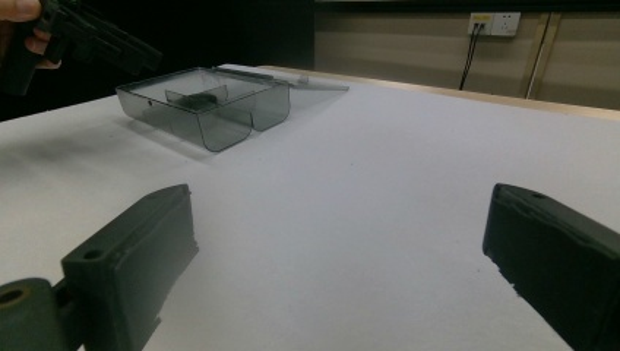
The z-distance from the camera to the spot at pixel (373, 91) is 17.5 in.
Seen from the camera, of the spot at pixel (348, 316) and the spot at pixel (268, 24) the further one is the spot at pixel (268, 24).
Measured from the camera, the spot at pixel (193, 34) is 35.2 in away.
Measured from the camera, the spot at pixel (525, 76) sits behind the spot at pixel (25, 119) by 29.7 in.
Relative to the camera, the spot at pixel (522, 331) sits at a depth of 5.5 in.
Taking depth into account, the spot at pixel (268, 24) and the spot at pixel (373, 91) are 31.4 in apart.
